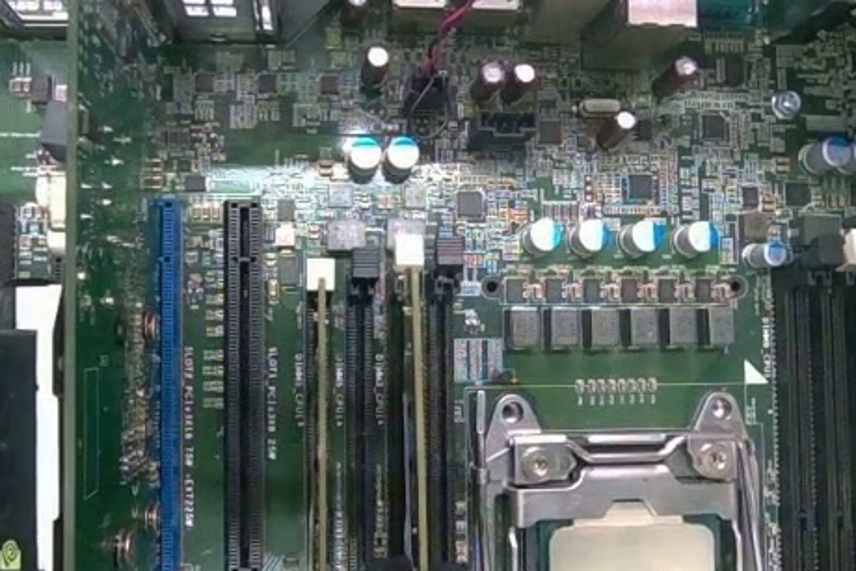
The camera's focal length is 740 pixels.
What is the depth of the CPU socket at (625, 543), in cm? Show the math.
True span ≈ 7.6 cm
Edges: (475, 543), (763, 543)
Span in pixels = 763 - 475 = 288 px
Distance = focal length · true span / span in pixels = 740 · 7.6 / 288 = 19.5 cm
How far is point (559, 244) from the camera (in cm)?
19.2
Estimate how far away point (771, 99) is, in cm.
19.9
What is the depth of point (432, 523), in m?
0.185
